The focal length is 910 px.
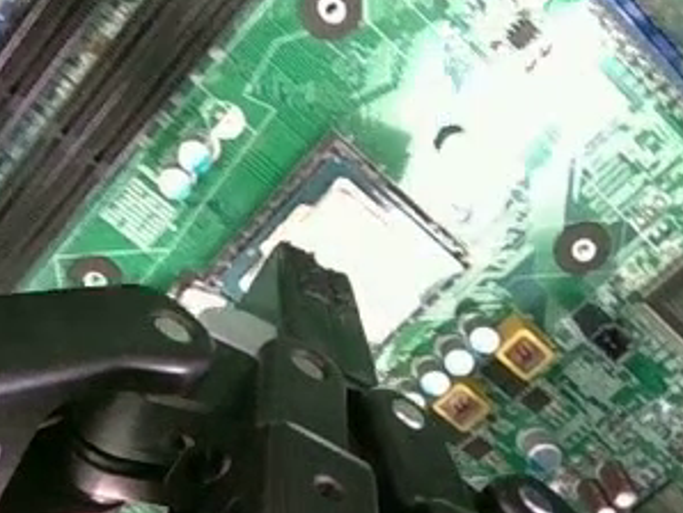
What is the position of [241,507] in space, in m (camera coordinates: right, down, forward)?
(-0.010, 0.025, 0.089)

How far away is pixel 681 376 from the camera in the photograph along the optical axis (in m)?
0.22

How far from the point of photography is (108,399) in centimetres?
10.5

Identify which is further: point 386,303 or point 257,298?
point 386,303

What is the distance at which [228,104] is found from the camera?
0.19 m

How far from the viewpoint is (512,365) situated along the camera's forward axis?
209mm

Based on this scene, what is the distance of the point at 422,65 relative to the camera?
0.620 feet

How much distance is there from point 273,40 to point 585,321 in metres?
0.10

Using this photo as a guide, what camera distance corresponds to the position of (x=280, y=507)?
84 millimetres

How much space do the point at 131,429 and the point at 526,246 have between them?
0.398 ft

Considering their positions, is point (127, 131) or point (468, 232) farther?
point (468, 232)

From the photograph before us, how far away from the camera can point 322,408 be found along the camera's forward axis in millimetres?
112

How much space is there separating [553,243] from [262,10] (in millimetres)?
80

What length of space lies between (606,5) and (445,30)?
0.098 ft

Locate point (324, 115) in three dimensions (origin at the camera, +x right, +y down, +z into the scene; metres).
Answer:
(-0.004, -0.028, 0.191)

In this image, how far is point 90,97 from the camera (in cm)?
17.9

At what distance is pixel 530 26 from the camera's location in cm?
18.7

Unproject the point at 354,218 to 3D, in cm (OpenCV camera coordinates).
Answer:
(0.2, -0.8, 19.4)

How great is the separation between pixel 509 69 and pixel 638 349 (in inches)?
2.95

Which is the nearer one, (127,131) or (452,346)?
(127,131)

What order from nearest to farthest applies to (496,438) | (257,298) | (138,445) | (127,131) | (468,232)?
(138,445) → (257,298) → (127,131) → (468,232) → (496,438)

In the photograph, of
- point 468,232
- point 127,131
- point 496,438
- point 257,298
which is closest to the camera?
point 257,298

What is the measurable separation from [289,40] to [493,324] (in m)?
0.08
